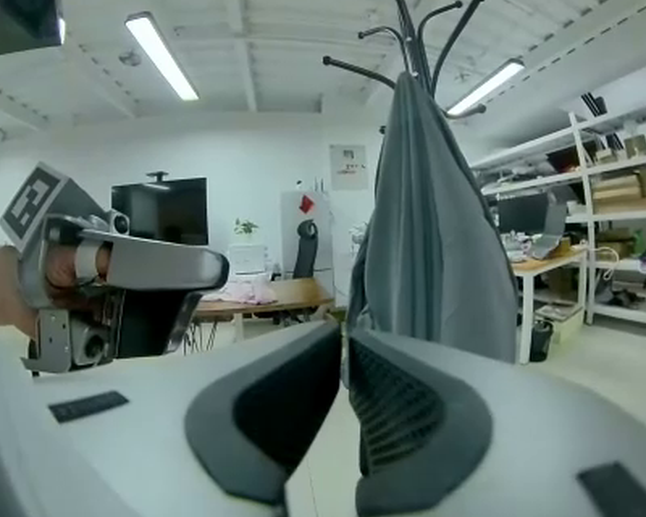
Input: Has the spot at [147, 178] got more than 1 metre of space between it and the camera? (yes/no)
Output: Yes.
Input: The spot at [125, 204] and the spot at [192, 270]: which is further from the camera?
Output: The spot at [125, 204].
Input: distance from camera to the spot at [139, 176], in meters?
Output: Around 2.71 metres.
